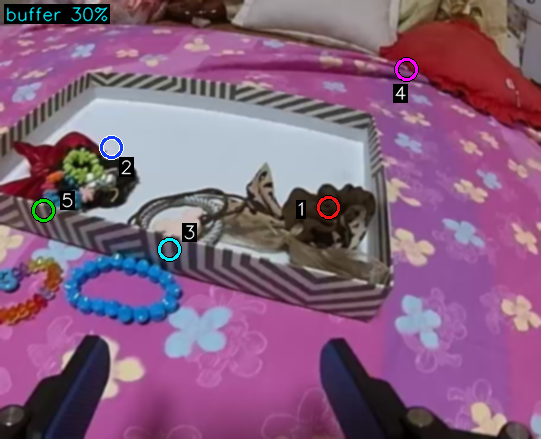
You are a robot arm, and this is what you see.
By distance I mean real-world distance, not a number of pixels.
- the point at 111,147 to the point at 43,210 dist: 12.9 cm.
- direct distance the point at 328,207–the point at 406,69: 53.2 cm.
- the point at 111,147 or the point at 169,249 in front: The point at 169,249.
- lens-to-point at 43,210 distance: 20.3 cm.
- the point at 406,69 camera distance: 61.7 cm.
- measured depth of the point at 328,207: 22.4 cm.
